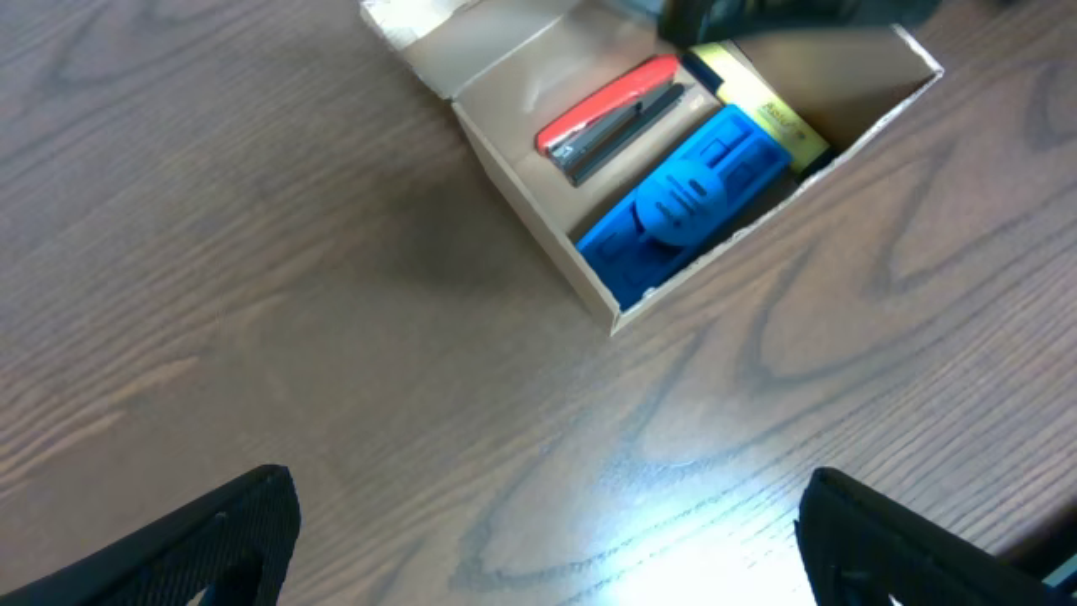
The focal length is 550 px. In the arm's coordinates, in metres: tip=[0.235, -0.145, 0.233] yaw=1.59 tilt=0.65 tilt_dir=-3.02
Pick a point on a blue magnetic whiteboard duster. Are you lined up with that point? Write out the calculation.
Blue magnetic whiteboard duster: at (648, 236)
Going straight down, the gripper lands at: (572, 434)
Gap right in the image ≈ 0.046 m
Gap up in the image ≈ 0.115 m
Image right, in the arm's axes = (cos(yaw), sin(yaw)) = (cos(1.59), sin(1.59)) = (-0.019, 1.000)
Image up, in the arm's axes = (-sin(yaw), cos(yaw)) = (-1.000, -0.019)
Move = gap right × image right + gap up × image up = 0.046 × (-0.019, 1.000) + 0.115 × (-1.000, -0.019) = (-0.116, 0.044) m
Target = tip + move = (0.235, -0.145) + (-0.116, 0.044) = (0.119, -0.101) m
Length of the move = √((-0.116)² + 0.044²) = 0.124 m
Lined up (within 0.02 m)? 0.124 ≥ 0.02, so no
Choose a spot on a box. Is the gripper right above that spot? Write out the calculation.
Box: at (514, 58)
Going straight down, the gripper lands at: (572, 434)
Gap right in the image ≈ -0.030 m
Gap up in the image ≈ 0.209 m
Image right, in the arm's axes = (cos(yaw), sin(yaw)) = (cos(1.59), sin(1.59)) = (-0.019, 1.000)
Image up, in the arm's axes = (-sin(yaw), cos(yaw)) = (-1.000, -0.019)
Move = gap right × image right + gap up × image up = -0.030 × (-0.019, 1.000) + 0.209 × (-1.000, -0.019) = (-0.208, -0.034) m
Target = tip + move = (0.235, -0.145) + (-0.208, -0.034) = (0.027, -0.179) m
Length of the move = √((-0.208)² + (-0.034)²) = 0.211 m
Lined up (within 0.02 m)? 0.211 ≥ 0.02, so no
